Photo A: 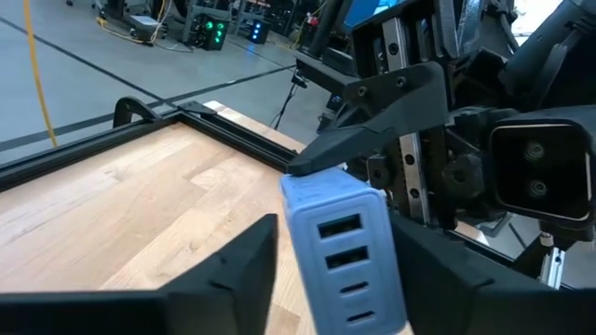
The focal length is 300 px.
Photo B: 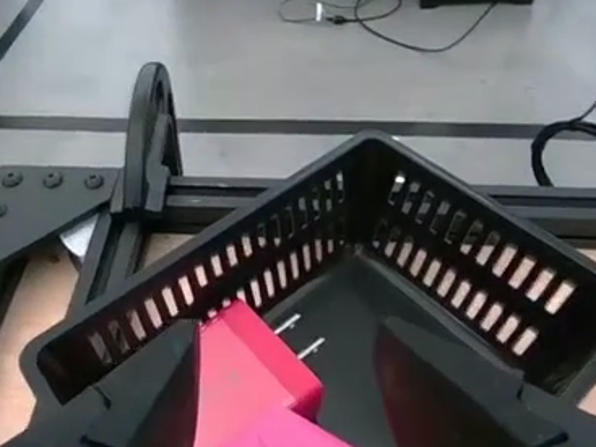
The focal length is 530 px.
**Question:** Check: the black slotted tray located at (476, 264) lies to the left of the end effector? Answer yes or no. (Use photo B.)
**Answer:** No.

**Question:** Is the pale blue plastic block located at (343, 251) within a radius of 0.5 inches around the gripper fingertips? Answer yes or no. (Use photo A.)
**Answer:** No.

